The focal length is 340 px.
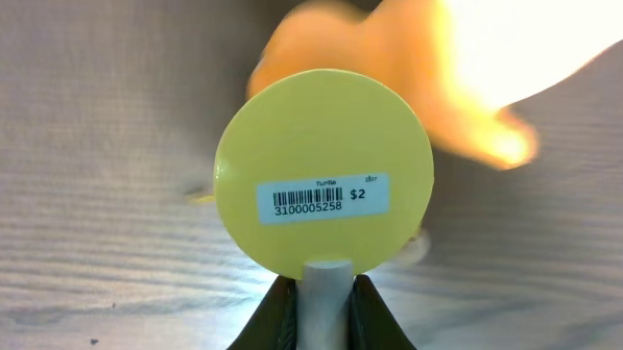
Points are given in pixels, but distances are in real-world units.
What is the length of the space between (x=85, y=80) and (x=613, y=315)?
318mm

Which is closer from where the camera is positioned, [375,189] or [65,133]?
[375,189]

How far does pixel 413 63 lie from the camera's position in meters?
0.127

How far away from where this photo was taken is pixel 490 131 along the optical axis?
0.421 ft

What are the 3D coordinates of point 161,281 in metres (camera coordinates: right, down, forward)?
(-0.082, 0.059, 0.187)

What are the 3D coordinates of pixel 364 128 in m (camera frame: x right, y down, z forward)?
(0.012, -0.010, 0.076)

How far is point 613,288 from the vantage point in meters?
0.185

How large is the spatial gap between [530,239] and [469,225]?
36mm

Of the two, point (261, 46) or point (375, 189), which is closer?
point (375, 189)

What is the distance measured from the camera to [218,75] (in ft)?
0.591

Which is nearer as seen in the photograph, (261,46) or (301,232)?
(301,232)

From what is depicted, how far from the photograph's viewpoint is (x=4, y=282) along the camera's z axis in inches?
7.43

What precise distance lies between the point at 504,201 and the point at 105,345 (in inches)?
9.26

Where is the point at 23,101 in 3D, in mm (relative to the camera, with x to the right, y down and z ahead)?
(-154, -39, 182)

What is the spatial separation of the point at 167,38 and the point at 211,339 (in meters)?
0.166

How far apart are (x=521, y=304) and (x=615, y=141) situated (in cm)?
10.4

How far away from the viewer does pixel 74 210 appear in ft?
0.608

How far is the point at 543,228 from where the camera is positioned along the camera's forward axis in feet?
0.602

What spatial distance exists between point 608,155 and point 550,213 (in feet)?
0.146

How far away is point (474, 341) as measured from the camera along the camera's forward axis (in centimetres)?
18.8

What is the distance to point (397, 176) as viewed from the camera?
7.9 centimetres
